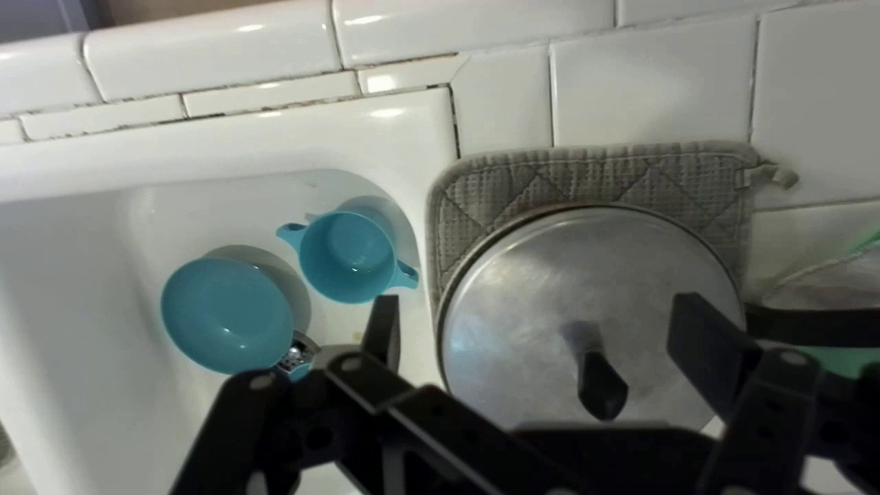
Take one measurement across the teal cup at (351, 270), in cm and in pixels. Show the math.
Real span ≈ 9.6 cm
Edges: (335, 211), (361, 302)
Span in pixels = sqrt((361 - 335)^2 + (302 - 211)^2) = 95 px
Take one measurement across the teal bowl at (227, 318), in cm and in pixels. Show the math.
Real span ≈ 13.7 cm
Edges: (165, 326), (287, 303)
Span in pixels = sqrt((287 - 165)^2 + (326 - 303)^2) = 124 px
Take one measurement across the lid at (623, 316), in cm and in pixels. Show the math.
Real span ≈ 15.1 cm
Edges: (440, 316), (742, 317)
Span in pixels = sqrt((742 - 440)^2 + (317 - 316)^2) = 302 px
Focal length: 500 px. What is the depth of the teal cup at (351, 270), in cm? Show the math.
Depth = focal length * real span / span in pixels = 500 * 9.6 / 95 = 50.5 cm
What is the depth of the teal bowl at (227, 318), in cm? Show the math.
Depth = focal length * real span / span in pixels = 500 * 13.7 / 124 = 55.2 cm
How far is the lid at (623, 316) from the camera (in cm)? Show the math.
Depth = focal length * real span / span in pixels = 500 * 15.1 / 302 = 25.0 cm
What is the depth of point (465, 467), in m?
0.078
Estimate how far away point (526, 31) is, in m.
0.283
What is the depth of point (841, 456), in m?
0.114
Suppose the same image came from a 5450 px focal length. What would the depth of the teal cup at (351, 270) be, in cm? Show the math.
Depth = focal length * real span / span in pixels = 5450 * 9.6 / 95 = 550.7 cm
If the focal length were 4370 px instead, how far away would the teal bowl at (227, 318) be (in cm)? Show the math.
Depth = focal length * real span / span in pixels = 4370 * 13.7 / 124 = 482.8 cm
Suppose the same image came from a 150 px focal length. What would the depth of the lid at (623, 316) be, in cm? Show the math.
Depth = focal length * real span / span in pixels = 150 * 15.1 / 302 = 7.5 cm
